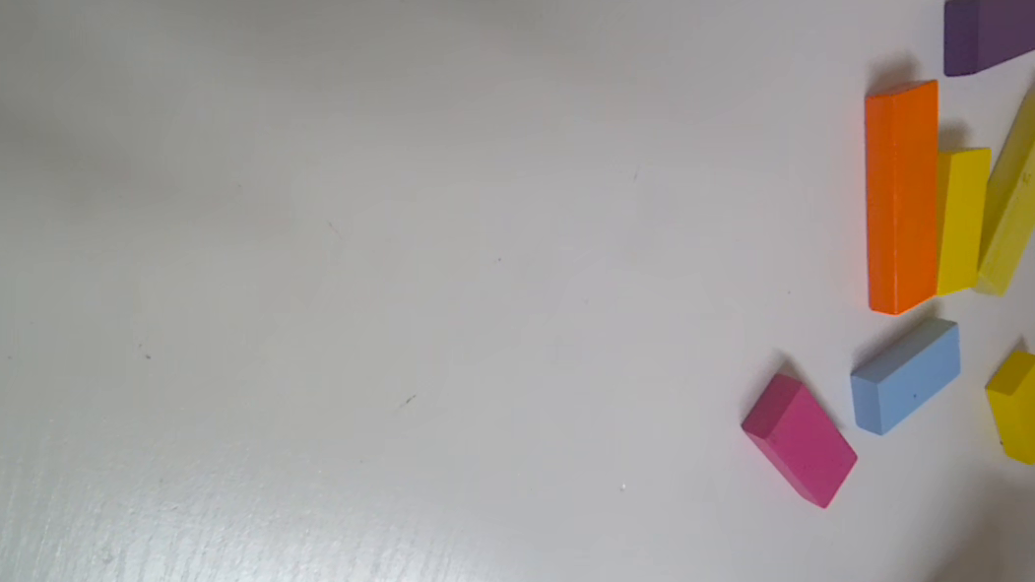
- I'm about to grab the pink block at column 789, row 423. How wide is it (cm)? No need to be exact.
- Approx. 3 centimeters.
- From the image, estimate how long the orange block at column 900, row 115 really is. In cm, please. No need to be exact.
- Approx. 9 centimeters.
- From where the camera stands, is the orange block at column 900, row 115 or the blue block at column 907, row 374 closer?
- The orange block.
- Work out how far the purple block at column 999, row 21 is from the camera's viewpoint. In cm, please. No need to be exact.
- Approx. 28 centimeters.
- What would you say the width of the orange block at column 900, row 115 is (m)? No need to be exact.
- Approx. 0.03 meters.
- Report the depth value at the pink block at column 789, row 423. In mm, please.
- Approx. 279 millimeters.
